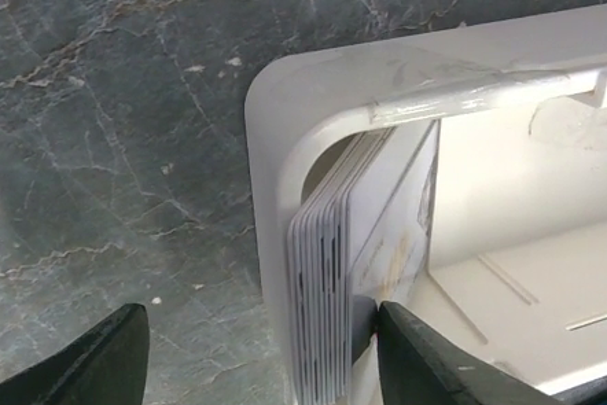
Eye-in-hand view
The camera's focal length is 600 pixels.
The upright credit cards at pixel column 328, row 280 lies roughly 3.1 centimeters from the fingertips.
